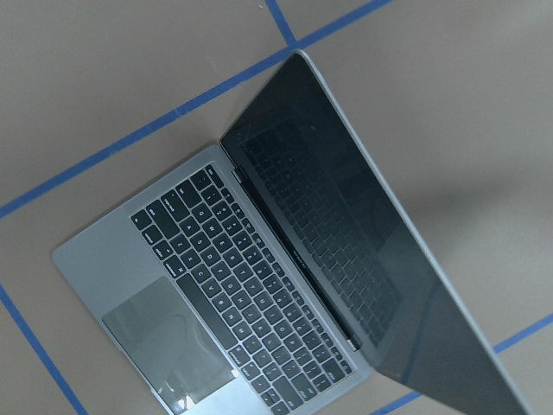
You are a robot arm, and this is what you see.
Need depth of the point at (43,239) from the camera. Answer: approx. 16.8 inches
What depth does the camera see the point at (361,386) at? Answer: approx. 18.0 inches
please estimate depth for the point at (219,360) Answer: approx. 17.3 inches
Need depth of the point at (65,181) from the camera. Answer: approx. 16.5 inches
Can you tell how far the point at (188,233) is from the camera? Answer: approx. 16.7 inches
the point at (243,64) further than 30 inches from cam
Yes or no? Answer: no
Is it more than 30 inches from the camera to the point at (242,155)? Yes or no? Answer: no
